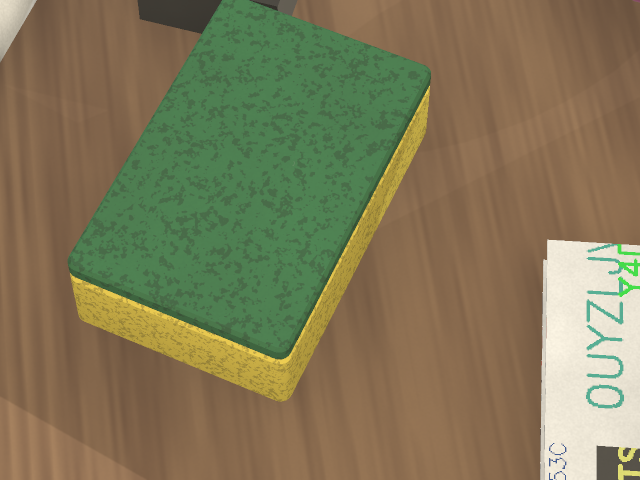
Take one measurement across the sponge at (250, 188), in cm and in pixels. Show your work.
Actual size ≈ 10.7 cm
Edge pixels: (165, 354), (331, 31)
Apparent size = √((331 - 165)² + (354 - 31)²) = 363 px
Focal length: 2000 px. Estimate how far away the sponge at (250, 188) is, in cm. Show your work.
Distance = focal length · actual size / apparent size = 2000 · 10.7 / 363 = 59.0 cm
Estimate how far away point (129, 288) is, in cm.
54.4
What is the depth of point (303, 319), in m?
0.540
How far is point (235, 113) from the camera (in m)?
0.573
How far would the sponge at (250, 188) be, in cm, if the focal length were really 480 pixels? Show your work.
Distance = focal length · actual size / apparent size = 480 · 10.7 / 363 = 14.1 cm
